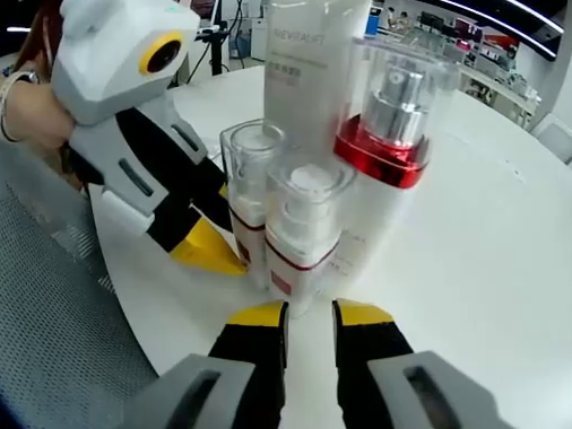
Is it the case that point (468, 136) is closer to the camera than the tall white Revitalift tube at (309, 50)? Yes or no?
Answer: no
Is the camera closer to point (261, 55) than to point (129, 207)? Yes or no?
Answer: no
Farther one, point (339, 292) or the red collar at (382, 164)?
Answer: point (339, 292)
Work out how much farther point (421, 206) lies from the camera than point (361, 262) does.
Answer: 4.6 inches
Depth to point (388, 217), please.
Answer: 3.8 inches
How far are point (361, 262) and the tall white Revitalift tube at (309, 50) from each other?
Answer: 4.3 inches
